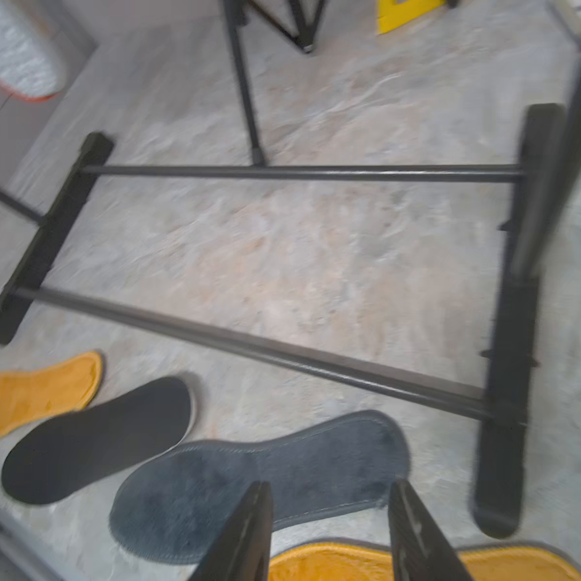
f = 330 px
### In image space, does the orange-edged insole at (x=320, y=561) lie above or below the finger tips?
The orange-edged insole at (x=320, y=561) appears below the finger tips in the image.

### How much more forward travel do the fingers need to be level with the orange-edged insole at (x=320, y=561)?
68 mm from the fingertips.

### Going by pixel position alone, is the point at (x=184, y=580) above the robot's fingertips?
No.

